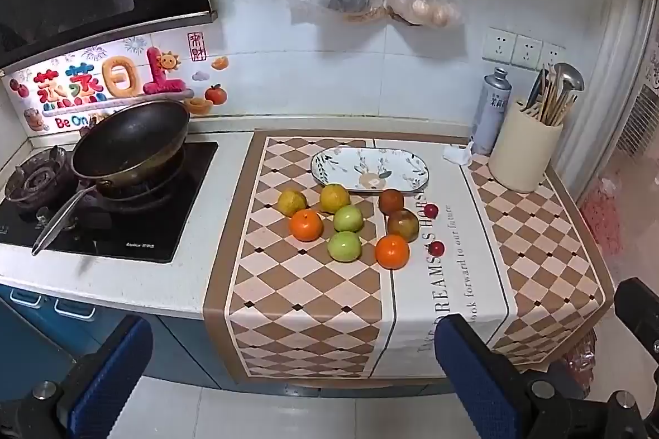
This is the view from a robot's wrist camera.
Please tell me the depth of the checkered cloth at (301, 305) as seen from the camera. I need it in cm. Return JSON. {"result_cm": 57.6}
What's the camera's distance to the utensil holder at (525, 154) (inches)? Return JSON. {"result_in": 26.3}
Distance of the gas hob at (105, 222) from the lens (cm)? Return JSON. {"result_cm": 73.1}
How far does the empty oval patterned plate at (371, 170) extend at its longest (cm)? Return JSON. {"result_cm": 28.6}
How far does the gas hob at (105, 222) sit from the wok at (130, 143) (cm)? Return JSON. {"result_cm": 22.3}
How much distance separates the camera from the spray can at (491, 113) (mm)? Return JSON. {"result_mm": 758}
